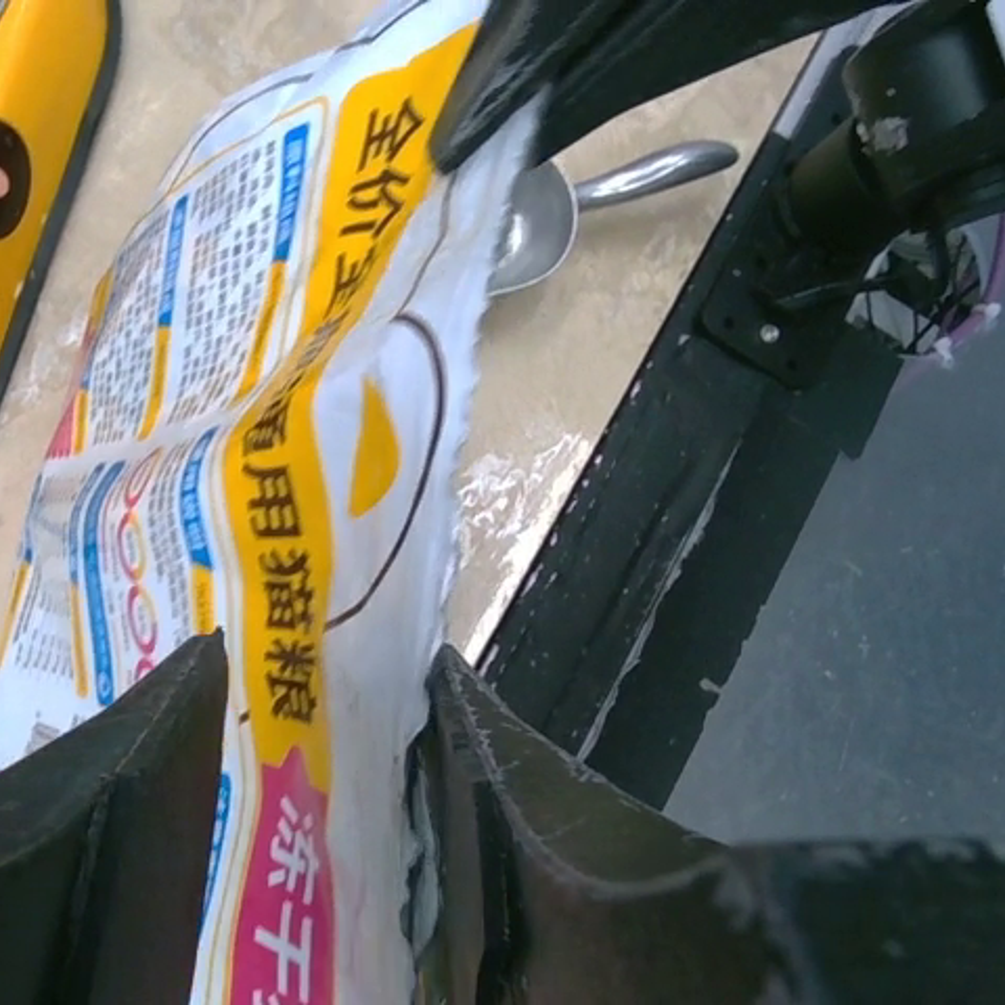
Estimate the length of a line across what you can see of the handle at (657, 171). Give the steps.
Actual size ≈ 8.2 cm
Opposite edges: (576, 199), (733, 147)
Size in the image = √((733 − 576)² + (199 − 147)²) = 165 px
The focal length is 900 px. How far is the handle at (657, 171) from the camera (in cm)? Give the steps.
Distance from the camera = focal length × actual size / size in the image = 900 × 8.2 / 165 = 44.7 cm
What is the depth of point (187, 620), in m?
0.20
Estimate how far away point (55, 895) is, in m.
0.07
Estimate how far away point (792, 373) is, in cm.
46.5
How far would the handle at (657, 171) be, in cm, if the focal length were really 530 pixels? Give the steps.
Distance from the camera = focal length × actual size / size in the image = 530 × 8.2 / 165 = 26.3 cm
